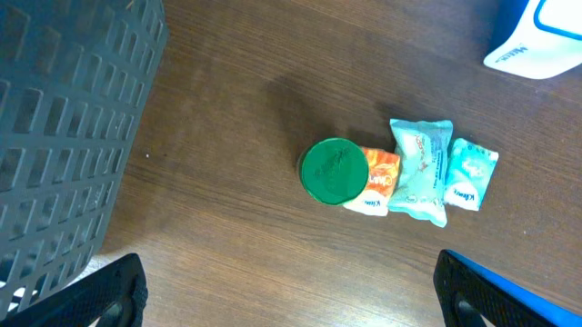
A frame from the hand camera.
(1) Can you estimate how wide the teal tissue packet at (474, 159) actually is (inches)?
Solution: 2.0 inches
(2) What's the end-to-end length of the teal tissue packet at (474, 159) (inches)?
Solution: 2.9 inches
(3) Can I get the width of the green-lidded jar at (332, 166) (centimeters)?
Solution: 6.6 centimeters
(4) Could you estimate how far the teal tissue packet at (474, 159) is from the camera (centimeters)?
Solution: 34.2 centimeters
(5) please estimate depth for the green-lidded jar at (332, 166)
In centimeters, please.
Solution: 28.5 centimeters
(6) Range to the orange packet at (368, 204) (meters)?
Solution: 0.339 meters
